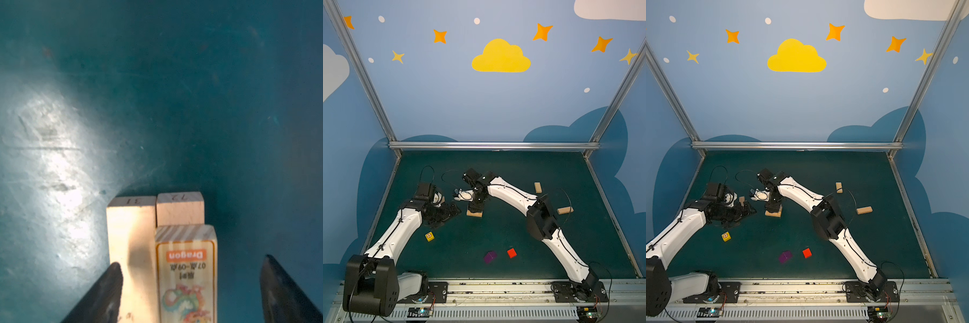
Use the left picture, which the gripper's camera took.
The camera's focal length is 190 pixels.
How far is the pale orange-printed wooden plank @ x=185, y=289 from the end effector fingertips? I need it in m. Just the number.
0.008
